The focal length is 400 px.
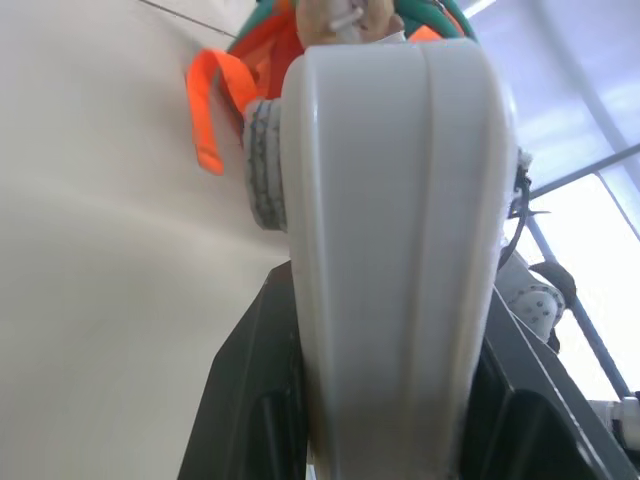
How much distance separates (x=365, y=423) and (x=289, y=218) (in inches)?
1.34

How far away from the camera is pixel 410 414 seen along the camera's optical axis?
60mm

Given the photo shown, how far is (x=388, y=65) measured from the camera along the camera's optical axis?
0.189ft

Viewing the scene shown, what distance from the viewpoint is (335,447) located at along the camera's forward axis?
2.50 inches

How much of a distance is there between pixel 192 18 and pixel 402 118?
36.6 cm

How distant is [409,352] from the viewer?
0.058 metres

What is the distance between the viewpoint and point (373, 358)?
0.058m

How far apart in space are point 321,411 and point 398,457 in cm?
1.5

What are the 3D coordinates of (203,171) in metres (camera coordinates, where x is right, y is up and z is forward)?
(-0.082, 0.049, 0.278)

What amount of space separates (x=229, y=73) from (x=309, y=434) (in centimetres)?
33.4

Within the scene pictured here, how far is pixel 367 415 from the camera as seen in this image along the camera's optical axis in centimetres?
6.1

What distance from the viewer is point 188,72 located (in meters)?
0.314

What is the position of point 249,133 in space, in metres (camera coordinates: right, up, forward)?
(-0.012, 0.018, 0.066)

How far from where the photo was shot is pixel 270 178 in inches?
2.50

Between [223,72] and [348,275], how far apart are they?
32.9cm

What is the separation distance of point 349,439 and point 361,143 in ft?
0.151

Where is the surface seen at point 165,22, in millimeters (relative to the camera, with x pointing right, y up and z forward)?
(-126, 179, 318)

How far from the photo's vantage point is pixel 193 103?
0.996 ft
